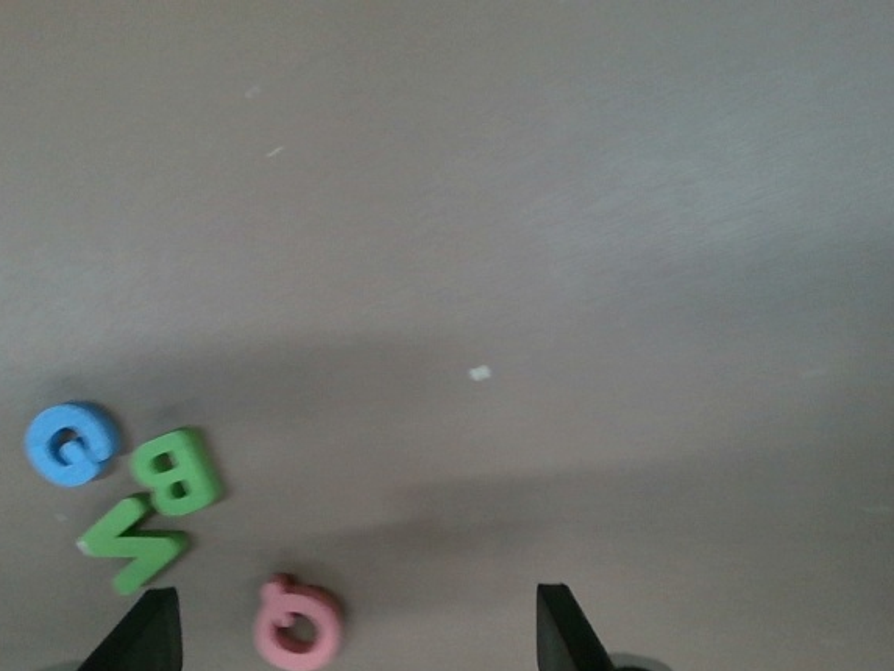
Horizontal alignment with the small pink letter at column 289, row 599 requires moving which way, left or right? left
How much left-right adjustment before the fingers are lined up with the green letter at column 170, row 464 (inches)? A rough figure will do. 3 left
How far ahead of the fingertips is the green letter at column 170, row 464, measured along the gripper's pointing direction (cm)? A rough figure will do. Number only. 7
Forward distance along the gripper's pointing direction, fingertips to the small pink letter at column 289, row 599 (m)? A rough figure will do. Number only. 0.06
